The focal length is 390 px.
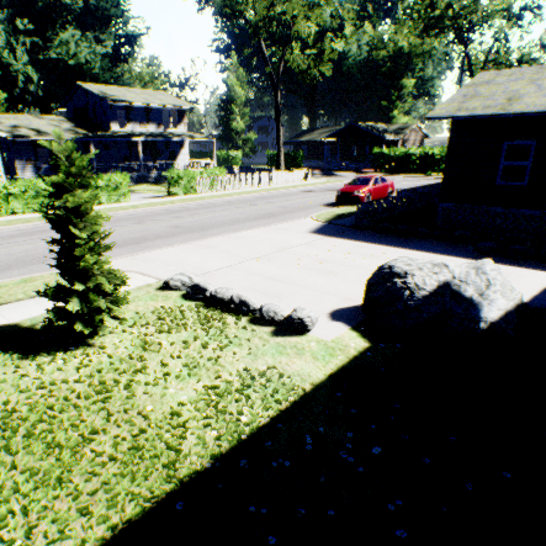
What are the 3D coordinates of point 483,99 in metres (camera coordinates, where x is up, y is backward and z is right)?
(6.84, -16.55, 8.30)

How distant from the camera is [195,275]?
444 inches

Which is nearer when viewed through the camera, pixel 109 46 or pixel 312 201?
pixel 312 201

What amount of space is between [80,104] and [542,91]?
1784 inches

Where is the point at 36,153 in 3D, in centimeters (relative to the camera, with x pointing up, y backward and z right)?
(1122, -3678, -2253)

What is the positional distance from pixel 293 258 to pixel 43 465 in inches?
385

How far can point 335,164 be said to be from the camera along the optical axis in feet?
214

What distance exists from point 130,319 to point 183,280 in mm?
2067

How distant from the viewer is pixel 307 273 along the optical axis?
455 inches

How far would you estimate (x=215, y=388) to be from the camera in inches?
231

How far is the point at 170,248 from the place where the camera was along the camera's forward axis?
1423cm

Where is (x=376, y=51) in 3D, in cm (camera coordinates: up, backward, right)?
(4092, -7668, 1888)

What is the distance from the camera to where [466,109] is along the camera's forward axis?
52.4 ft

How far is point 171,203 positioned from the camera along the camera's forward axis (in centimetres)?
2514

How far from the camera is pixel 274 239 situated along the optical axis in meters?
15.5

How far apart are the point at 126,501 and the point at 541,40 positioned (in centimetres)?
6759

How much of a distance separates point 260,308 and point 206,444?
3784mm

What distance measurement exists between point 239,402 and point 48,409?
271cm

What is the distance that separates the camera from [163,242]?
15200mm

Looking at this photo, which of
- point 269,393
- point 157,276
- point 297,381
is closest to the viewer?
point 269,393

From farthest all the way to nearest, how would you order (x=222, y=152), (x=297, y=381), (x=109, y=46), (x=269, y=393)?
(x=222, y=152) → (x=109, y=46) → (x=297, y=381) → (x=269, y=393)

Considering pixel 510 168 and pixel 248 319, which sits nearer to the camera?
pixel 248 319

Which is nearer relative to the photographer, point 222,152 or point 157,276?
point 157,276
